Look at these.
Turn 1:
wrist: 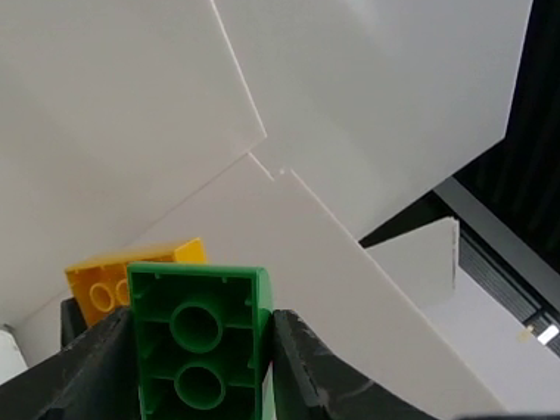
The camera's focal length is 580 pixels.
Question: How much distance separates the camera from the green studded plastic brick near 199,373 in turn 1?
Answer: 13.9 centimeters.

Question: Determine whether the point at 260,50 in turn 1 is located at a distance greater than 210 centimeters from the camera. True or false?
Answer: False.

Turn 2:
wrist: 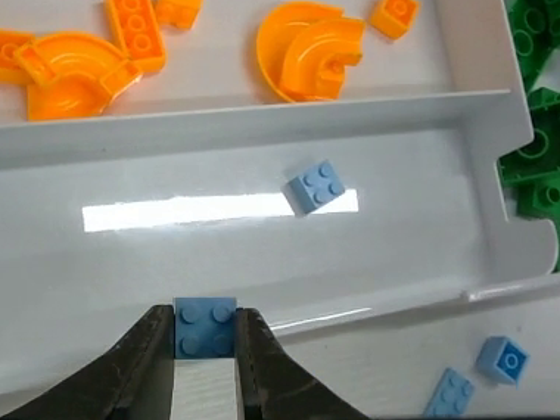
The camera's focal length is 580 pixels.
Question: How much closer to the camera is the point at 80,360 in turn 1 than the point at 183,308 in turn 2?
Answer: 4.6 centimeters.

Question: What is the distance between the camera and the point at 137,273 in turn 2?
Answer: 21.1 centimeters.

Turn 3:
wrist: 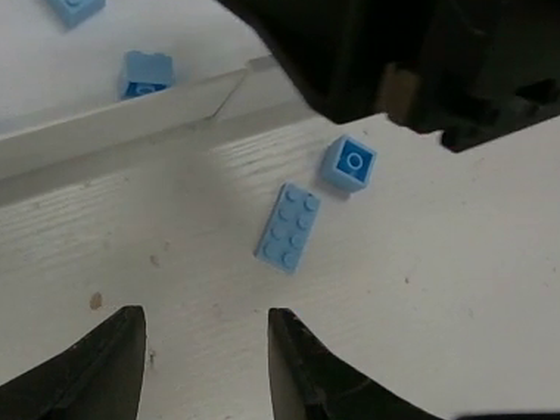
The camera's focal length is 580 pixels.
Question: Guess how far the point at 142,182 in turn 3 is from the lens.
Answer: 20.4 centimeters.

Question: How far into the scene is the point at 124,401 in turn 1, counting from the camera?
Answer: 11.4 centimeters.

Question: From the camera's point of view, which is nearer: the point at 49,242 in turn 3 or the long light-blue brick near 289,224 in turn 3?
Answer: The point at 49,242 in turn 3.

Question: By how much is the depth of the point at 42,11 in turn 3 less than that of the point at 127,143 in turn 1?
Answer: 61.3 centimeters.

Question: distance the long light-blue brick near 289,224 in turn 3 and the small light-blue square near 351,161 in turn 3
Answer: 3.6 centimeters.

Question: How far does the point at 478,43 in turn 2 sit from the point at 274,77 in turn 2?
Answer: 9.6 centimeters.

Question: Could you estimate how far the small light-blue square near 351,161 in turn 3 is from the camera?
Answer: 23.1 centimeters.

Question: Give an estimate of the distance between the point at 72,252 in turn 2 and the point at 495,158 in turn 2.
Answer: 18.5 centimeters.

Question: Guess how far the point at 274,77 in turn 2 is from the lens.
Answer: 24.0 centimeters.

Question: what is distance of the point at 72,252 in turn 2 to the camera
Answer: 20.4 centimeters.

